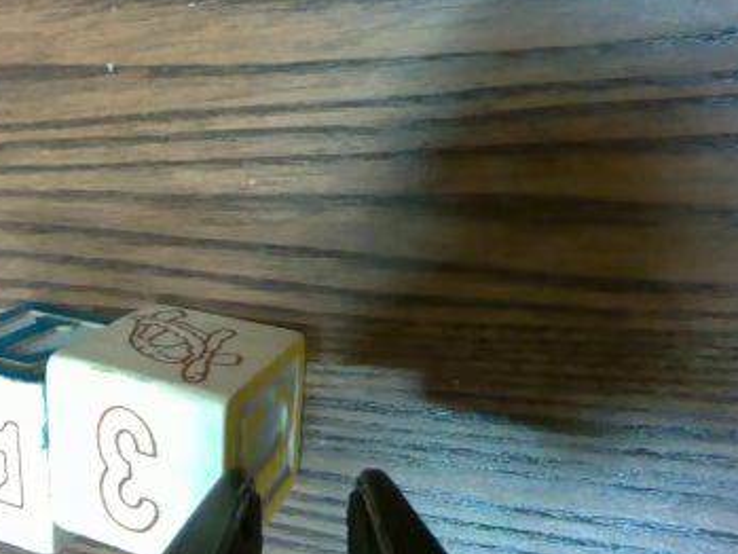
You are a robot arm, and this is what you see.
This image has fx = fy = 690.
**how far apart the surface at column 227, row 165 and the surface at column 233, row 123**
Just about 0.3 inches.

**From the camera, how far is the surface at column 622, row 322?**
About 4.1 inches from the camera.

**Estimate how far from the lens the surface at column 616, row 352 is.**
Roughly 4.1 inches from the viewpoint.

**camera to the surface at column 227, row 165 distance pls**
Its depth is about 4.5 inches.

**Compute the depth of the surface at column 123, row 402 in camera coordinates.**
The surface at column 123, row 402 sits about 3.7 inches away.

**What's the spatial distance between the surface at column 715, row 263 and the surface at column 123, row 402?**
Approximately 3.3 inches.

**camera to the surface at column 233, row 123 distance pls**
Approximately 4.4 inches.

